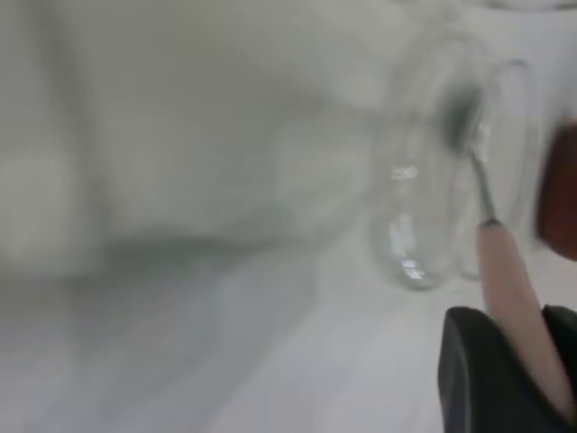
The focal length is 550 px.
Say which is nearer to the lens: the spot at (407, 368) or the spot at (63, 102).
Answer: The spot at (63, 102).
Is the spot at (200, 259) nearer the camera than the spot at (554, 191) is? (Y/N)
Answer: Y.
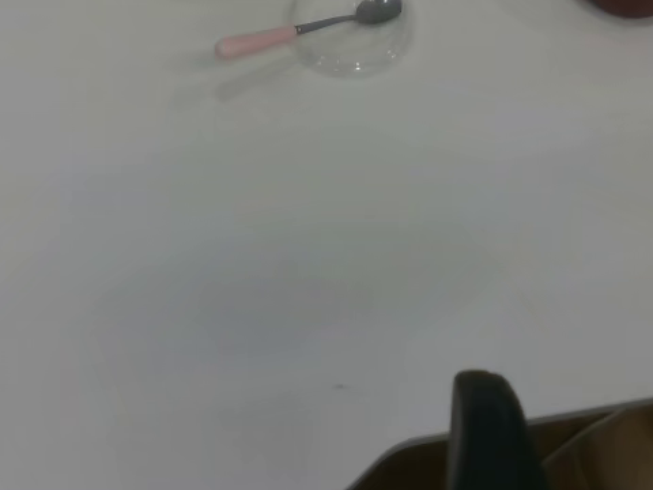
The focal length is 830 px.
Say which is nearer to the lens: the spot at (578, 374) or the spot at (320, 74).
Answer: The spot at (578, 374).
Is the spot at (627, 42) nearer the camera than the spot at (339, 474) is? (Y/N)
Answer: N.
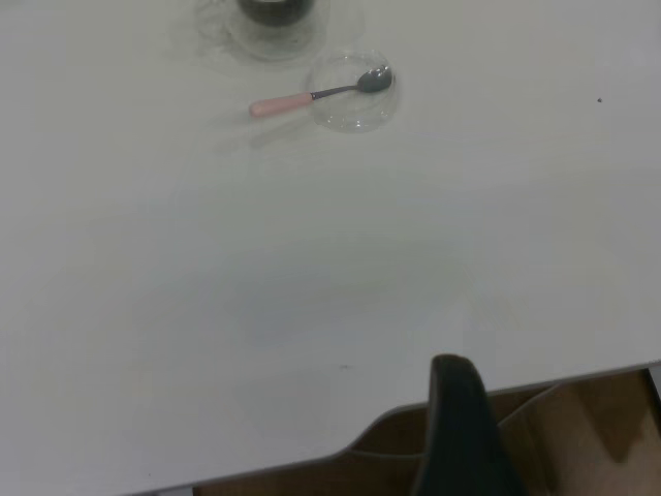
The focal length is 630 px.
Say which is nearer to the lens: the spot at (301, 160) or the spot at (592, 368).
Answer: The spot at (592, 368).
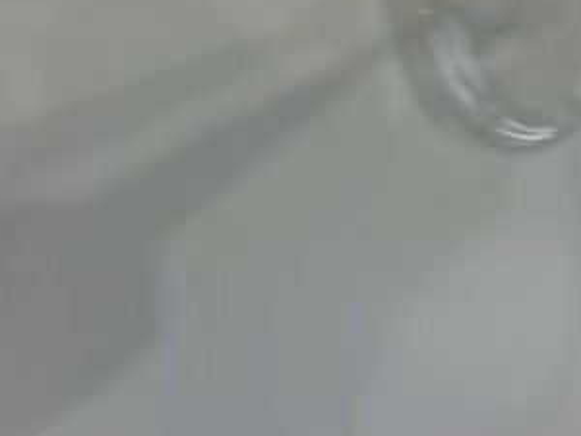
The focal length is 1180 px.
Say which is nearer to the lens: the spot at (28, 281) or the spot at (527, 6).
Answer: The spot at (28, 281).
